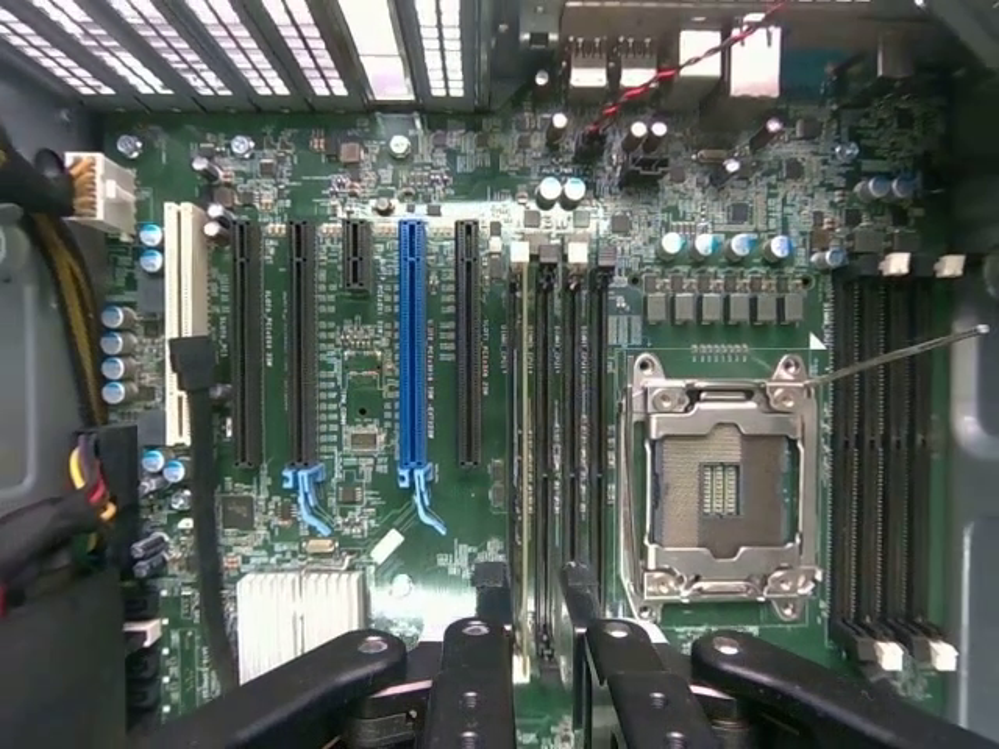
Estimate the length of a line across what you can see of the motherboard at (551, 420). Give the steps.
Real size: about 30.8 cm
Edges: (143, 441), (944, 400)
Size in the image = sqrt((944 - 143)^2 + (441 - 400)^2) = 802 px
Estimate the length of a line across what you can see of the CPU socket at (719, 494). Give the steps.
Real size: about 8.4 cm
Edges: (719, 379), (719, 601)
Size in the image = 601 - 379 = 222 px
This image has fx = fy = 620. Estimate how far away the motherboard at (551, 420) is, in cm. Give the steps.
Depth = focal length * real size / size in the image = 620 * 30.8 / 802 = 23.8 cm
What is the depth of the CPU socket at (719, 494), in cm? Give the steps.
Depth = focal length * real size / size in the image = 620 * 8.4 / 222 = 23.5 cm
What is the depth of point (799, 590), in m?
0.234
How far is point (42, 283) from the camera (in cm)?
20.7
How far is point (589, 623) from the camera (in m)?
0.114
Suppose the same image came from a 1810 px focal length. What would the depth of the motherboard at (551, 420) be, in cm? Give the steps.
Depth = focal length * real size / size in the image = 1810 * 30.8 / 802 = 69.5 cm
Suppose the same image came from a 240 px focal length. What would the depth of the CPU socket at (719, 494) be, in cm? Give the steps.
Depth = focal length * real size / size in the image = 240 * 8.4 / 222 = 9.1 cm
